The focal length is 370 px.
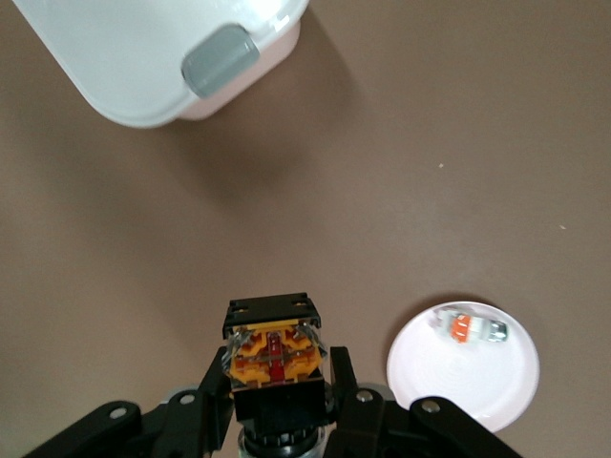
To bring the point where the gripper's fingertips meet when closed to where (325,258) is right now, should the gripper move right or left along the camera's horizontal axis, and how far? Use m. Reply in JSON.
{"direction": "right", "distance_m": 0.033}

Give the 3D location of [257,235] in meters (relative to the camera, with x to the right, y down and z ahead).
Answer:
(-0.066, 0.006, 0.481)

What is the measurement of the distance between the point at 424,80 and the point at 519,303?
0.302m

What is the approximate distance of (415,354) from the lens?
48.0 cm

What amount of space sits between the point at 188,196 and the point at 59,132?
193 millimetres

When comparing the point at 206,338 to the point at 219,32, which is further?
the point at 206,338

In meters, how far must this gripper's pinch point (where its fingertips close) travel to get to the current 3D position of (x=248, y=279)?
0.333

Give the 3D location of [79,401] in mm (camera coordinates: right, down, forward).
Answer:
(-336, 251, 538)

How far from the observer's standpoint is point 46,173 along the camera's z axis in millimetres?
495

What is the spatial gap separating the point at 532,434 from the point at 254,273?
1.400ft

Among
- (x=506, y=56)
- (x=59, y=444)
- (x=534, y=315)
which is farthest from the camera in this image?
(x=534, y=315)

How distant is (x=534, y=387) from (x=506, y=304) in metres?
0.109

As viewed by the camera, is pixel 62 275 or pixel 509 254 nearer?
pixel 509 254

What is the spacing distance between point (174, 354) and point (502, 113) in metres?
0.529

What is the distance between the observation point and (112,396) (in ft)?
1.745

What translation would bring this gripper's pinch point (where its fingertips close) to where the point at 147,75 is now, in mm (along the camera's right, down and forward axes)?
(-127, -193, 151)

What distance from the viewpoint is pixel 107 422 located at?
10.2cm

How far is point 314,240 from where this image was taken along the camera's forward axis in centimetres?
47.6

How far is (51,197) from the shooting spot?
499 mm

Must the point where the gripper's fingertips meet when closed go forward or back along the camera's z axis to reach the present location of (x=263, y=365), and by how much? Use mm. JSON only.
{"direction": "back", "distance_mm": 39}

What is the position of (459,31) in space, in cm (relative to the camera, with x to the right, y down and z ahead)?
(17.7, -23.3, 42.8)

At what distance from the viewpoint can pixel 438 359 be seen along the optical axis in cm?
47.8

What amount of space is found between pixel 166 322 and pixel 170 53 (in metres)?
0.350

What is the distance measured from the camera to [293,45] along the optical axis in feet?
1.383

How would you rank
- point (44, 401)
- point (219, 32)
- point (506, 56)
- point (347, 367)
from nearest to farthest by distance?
1. point (347, 367)
2. point (219, 32)
3. point (506, 56)
4. point (44, 401)

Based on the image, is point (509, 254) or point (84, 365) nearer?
point (509, 254)

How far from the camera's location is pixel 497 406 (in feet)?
1.563
